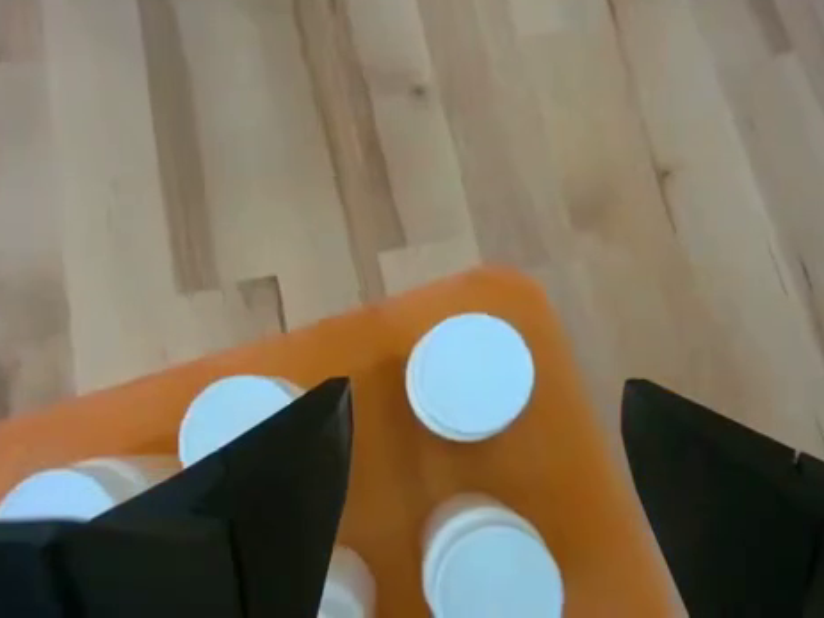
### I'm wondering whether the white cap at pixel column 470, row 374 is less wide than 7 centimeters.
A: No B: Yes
B

